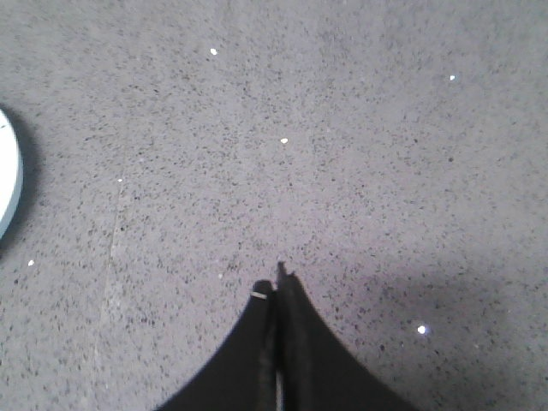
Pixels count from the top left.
- Depth check: which is nearer the camera, point [501, 99] or point [106, 372]?
= point [106, 372]
- Next, the distance between point [106, 372] and point [313, 134]. I need it in inches. Round it. Leave out the unit.
= 8
- what's the real distance point [515, 187] to point [32, 225]
I need it in inches. Round it. Leave out the unit.
= 13
- For this image, determine the depth of point [32, 225]. I need it in inches. Round it. Leave out the unit.
= 12
- How far is point [515, 187] from where the picture was taken? I need it in inches. Round it. Leave out the unit.
= 11
- Tell me if point [313, 134] is nearer to the camera than 6 inches. Answer yes or no.
= no
- Report the point-to-point distance between point [453, 206] and point [211, 211]. I need it in inches. Round it. Leave out the unit.
= 6
